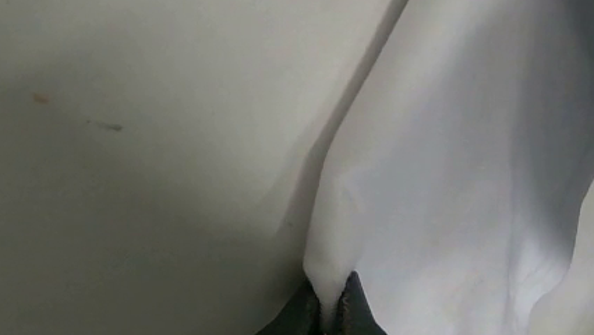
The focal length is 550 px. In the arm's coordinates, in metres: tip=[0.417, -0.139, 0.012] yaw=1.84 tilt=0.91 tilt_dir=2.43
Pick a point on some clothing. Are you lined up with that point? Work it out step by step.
Clothing: pixel (465, 186)
Spot straight below the gripper: (324, 277)
Error right in the picture ≈ 0.053 m
Error up in the picture ≈ 0.014 m
Picture right, in the arm's axes = (cos(yaw), sin(yaw)) = (cos(1.84), sin(1.84)) = (-0.266, 0.964)
Picture up, in the arm's axes = (-sin(yaw), cos(yaw)) = (-0.964, -0.266)
Move = error right × picture right + error up × picture up = 0.053 × (-0.266, 0.964) + 0.014 × (-0.964, -0.266) = (-0.028, 0.047) m
Target = tip + move = (0.417, -0.139) + (-0.028, 0.047) = (0.389, -0.092) m
Length of the move = √((-0.028)² + 0.047²) = 0.055 m
Lined up (within 0.02 m)? 0.055 ≥ 0.02, so no
